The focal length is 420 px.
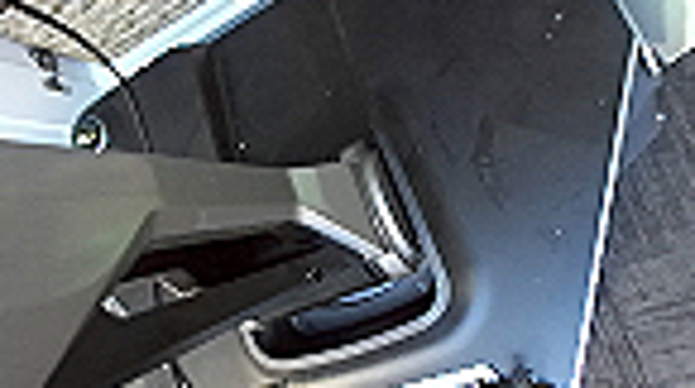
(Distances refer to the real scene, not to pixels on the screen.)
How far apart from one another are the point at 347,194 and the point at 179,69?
353 millimetres

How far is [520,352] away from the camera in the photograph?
356 mm

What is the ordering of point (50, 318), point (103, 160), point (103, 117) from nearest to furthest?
point (50, 318) → point (103, 160) → point (103, 117)

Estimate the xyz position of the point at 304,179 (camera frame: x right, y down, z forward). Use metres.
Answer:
(-0.027, -0.009, 0.267)

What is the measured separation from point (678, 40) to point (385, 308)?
45.4cm

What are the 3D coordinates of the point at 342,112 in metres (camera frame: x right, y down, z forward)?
(-0.005, -0.091, 0.471)

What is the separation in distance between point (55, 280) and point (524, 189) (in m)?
0.351

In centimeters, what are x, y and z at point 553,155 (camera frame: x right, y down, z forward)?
(18.0, -3.3, 36.3)

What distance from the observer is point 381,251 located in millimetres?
309

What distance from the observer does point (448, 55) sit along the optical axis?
407mm

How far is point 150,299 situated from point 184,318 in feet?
1.328

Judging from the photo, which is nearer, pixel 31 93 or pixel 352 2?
pixel 352 2

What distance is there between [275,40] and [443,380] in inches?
17.14

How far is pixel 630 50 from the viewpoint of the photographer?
0.350 m

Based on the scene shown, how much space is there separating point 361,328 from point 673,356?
0.483 meters

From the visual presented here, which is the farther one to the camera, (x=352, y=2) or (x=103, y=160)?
(x=352, y=2)

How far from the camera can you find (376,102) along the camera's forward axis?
0.431 metres

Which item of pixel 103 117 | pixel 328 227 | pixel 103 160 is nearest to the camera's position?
pixel 103 160

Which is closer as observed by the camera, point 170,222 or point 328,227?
point 170,222

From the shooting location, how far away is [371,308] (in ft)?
1.444

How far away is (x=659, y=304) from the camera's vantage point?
58.3 centimetres

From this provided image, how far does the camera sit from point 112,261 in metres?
0.123

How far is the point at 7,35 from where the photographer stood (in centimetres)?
66.1
